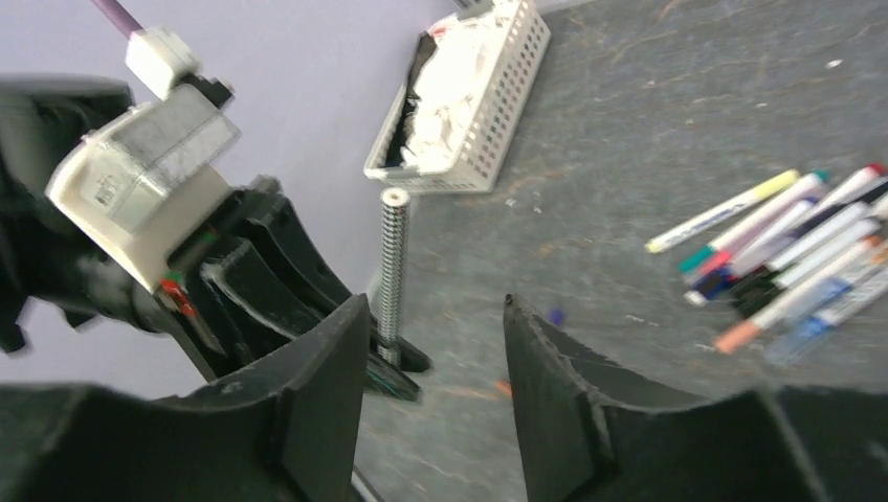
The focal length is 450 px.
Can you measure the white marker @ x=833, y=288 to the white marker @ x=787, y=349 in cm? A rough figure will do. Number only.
5
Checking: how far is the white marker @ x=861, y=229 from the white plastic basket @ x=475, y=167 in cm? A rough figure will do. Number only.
38
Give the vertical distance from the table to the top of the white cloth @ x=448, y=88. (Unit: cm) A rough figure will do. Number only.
10
